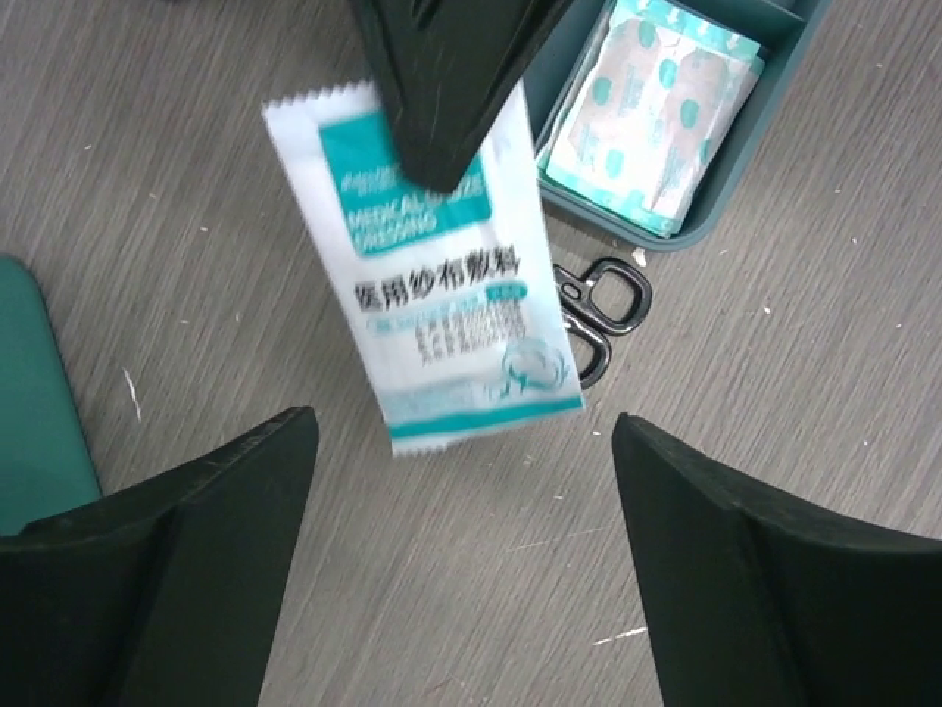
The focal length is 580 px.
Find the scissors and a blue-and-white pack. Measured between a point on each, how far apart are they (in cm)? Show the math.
Scissors: pixel (586, 323), depth ≈ 25.8 cm
Blue-and-white pack: pixel (443, 283), depth ≈ 14.5 cm
Offset in the image plane ≈ 5.8 cm
Depth offset = 25.8 - 14.5 = 11.3 cm
Straight-line distance = √(offset in the image plane² + depth offset²) = √(5.8² + 11.3²) = 12.7 cm
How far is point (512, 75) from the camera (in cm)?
12.0
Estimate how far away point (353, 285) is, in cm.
14.5
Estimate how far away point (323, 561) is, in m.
0.27
